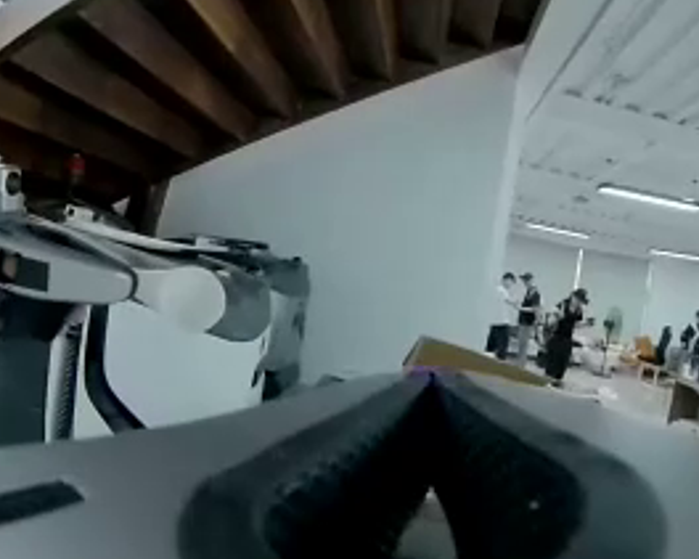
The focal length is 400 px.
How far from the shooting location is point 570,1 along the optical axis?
46.83 inches

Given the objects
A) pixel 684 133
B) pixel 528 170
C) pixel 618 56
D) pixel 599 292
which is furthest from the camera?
pixel 599 292

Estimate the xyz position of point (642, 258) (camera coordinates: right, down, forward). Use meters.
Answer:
(3.948, -0.110, 4.587)

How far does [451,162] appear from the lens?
192.9cm

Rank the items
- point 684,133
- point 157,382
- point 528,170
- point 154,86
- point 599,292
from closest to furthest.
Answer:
point 157,382, point 154,86, point 684,133, point 528,170, point 599,292

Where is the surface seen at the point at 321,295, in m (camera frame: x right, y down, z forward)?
(-0.140, 0.082, 2.067)

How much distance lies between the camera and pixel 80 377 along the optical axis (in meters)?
0.762

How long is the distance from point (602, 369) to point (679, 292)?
1.537 metres

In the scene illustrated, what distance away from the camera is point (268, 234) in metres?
2.087

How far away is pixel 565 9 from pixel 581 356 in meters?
5.175

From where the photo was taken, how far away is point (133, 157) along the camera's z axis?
1.905 metres

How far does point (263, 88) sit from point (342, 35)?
42.5 centimetres

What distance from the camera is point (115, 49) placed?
46.43 inches

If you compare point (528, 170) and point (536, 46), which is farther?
point (528, 170)

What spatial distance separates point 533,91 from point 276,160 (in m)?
1.587

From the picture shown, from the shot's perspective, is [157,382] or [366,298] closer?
[157,382]

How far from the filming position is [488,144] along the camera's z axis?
190.1 cm

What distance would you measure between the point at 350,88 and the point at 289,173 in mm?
548

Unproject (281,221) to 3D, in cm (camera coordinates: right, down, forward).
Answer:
(-35.1, -29.0, 207.1)

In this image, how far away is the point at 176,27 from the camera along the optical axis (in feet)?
3.995

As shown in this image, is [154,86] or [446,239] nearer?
[154,86]

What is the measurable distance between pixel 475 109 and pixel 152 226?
1.902 m

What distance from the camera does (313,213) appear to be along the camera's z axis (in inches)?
80.38
